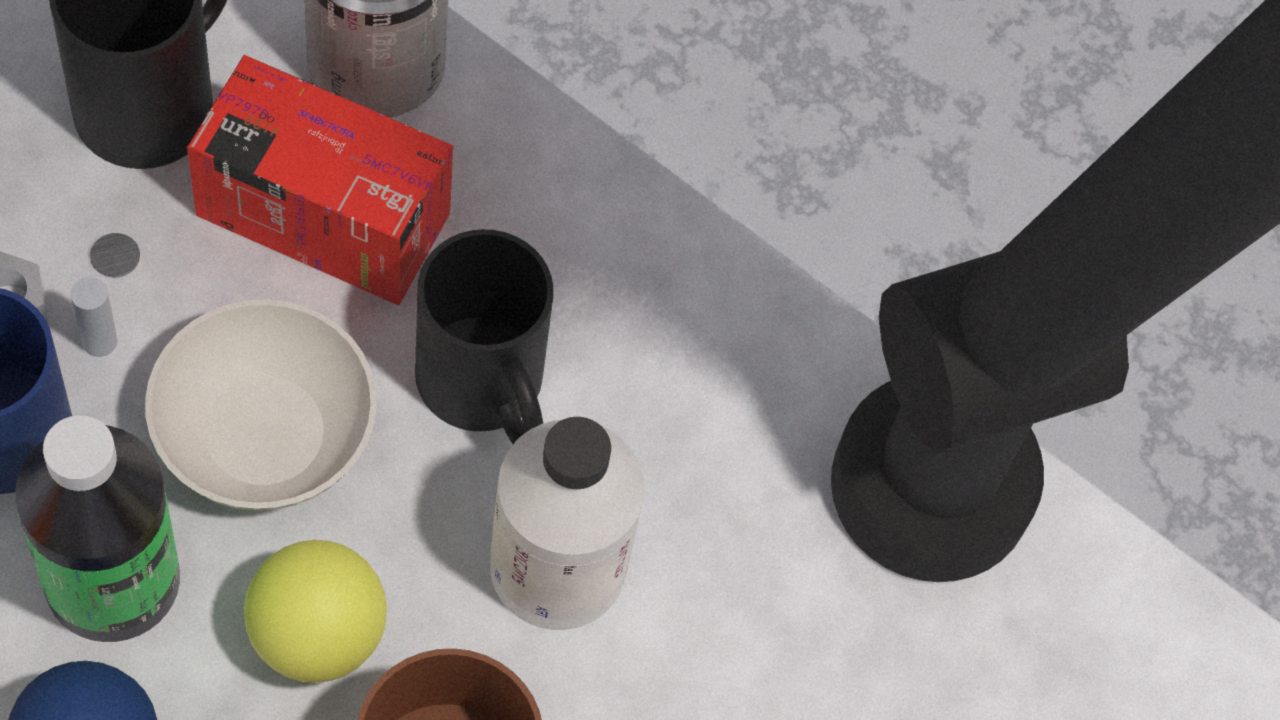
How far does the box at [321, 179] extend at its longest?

about 13 cm

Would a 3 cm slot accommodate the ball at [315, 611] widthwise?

nope

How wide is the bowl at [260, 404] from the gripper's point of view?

about 11 cm

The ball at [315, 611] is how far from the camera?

about 122 cm

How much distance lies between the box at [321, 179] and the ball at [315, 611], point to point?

about 22 cm

